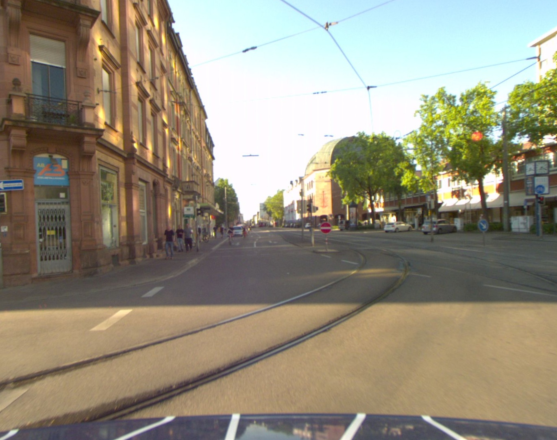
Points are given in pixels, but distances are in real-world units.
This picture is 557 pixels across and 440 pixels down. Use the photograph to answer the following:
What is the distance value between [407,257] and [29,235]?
15.1m

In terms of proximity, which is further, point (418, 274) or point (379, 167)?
point (379, 167)

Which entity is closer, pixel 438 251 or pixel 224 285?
pixel 224 285

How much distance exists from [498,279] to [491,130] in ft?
118

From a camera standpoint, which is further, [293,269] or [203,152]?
[203,152]

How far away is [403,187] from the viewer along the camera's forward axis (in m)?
59.0

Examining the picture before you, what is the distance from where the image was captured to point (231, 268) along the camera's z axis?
1415cm

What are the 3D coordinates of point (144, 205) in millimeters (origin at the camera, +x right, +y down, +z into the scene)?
(-6930, -712, 18067)

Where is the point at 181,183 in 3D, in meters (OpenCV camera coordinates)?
(-7.48, -2.75, 27.09)

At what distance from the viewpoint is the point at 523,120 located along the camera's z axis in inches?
1538

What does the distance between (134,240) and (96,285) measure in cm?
449

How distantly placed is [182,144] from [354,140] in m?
45.8

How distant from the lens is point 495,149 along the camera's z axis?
39.5 metres

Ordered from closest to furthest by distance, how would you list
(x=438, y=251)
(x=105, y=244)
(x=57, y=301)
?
(x=57, y=301) → (x=105, y=244) → (x=438, y=251)

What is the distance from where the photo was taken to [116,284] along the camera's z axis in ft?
36.0

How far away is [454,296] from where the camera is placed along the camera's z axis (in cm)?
872

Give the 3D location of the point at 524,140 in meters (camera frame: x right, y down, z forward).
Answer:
(20.08, -6.59, 33.80)

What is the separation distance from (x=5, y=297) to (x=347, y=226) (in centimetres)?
6415

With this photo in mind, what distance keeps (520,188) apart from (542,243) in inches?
746

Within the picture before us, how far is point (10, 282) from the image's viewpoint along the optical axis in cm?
1023

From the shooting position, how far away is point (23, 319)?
7132mm

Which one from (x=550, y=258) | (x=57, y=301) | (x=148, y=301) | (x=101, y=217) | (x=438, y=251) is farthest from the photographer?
(x=438, y=251)

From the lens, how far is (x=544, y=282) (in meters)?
10.4
